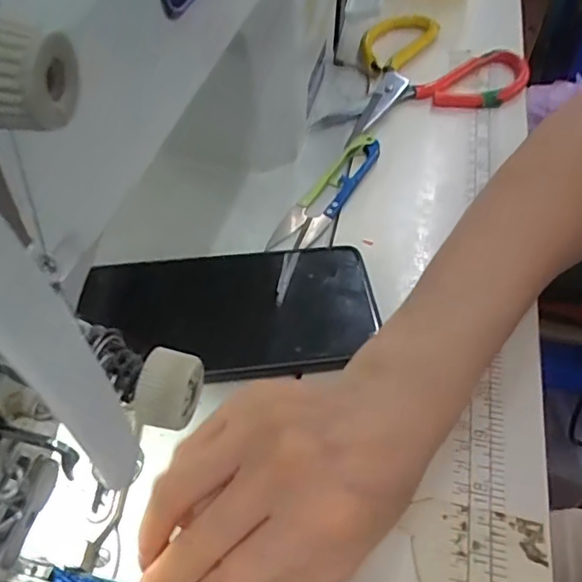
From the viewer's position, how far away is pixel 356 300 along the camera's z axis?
1.018 feet

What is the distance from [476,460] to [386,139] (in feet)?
0.747

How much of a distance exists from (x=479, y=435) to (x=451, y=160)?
0.203 m

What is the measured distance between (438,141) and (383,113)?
0.163ft

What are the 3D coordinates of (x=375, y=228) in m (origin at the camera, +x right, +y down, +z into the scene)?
(0.053, -0.039, 0.347)

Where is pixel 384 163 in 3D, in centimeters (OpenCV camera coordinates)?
(6.4, -8.6, 37.7)

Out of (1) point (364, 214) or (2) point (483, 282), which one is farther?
(1) point (364, 214)

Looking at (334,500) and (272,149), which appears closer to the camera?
(334,500)

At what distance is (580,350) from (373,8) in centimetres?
43.1

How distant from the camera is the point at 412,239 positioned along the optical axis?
0.345m

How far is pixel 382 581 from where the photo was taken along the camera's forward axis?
0.230 m

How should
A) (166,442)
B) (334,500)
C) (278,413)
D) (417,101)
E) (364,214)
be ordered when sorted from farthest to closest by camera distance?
(417,101), (364,214), (166,442), (278,413), (334,500)

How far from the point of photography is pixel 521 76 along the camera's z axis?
0.449 meters

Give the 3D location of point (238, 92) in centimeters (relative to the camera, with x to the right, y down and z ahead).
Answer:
(-3.1, -11.6, 32.6)

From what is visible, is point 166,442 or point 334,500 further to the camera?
point 166,442

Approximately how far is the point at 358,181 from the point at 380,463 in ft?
0.707

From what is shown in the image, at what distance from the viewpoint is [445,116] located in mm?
424

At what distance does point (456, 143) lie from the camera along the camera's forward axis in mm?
402

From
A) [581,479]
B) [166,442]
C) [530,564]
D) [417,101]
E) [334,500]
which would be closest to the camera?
[334,500]

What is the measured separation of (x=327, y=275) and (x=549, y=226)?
11.7cm

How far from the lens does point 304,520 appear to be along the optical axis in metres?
0.185

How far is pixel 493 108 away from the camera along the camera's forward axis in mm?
436

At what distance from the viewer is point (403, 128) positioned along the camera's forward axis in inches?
15.83
